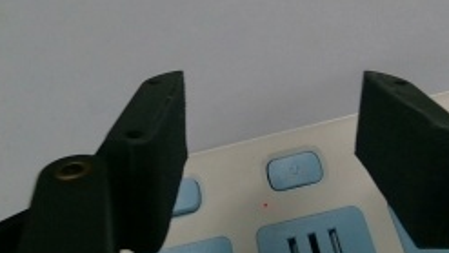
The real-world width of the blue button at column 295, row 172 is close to 1.0 cm.
